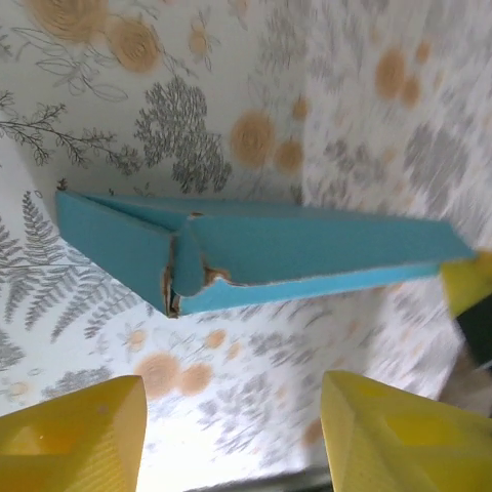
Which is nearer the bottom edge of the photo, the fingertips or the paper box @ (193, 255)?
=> the fingertips
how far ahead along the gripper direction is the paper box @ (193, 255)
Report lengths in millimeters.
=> 41 millimeters
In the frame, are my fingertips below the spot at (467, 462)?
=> no
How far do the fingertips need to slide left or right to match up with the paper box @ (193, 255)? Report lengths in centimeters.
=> 1.2 centimeters left
